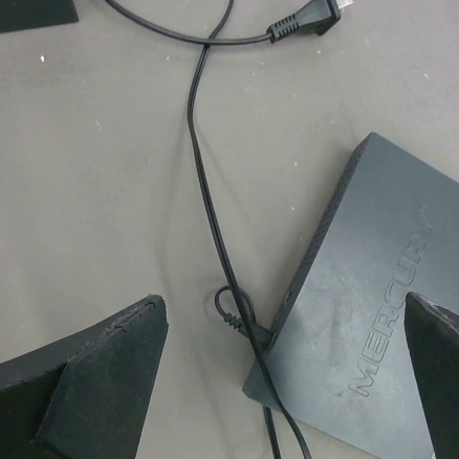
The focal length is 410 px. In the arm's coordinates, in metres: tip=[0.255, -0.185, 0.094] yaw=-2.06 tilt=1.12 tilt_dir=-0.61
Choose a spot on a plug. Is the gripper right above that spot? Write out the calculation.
Plug: pixel (319, 15)
Going straight down, the gripper lands at: (255, 318)
Offset right in the image ≈ 0.032 m
Offset up in the image ≈ 0.177 m
Image right, in the arm's axes = (cos(yaw), sin(yaw)) = (cos(-2.06), sin(-2.06)) = (-0.470, -0.883)
Image up, in the arm's axes = (-sin(yaw), cos(yaw)) = (0.883, -0.470)
Move = offset right × image right + offset up × image up = 0.032 × (-0.470, -0.883) + 0.177 × (0.883, -0.470) = (0.141, -0.111) m
Target = tip + move = (0.255, -0.185) + (0.141, -0.111) = (0.396, -0.296) m
Length of the move = √(0.141² + (-0.111)²) = 0.179 m
Lined up (within 0.02 m)? 0.179 ≥ 0.02, so no
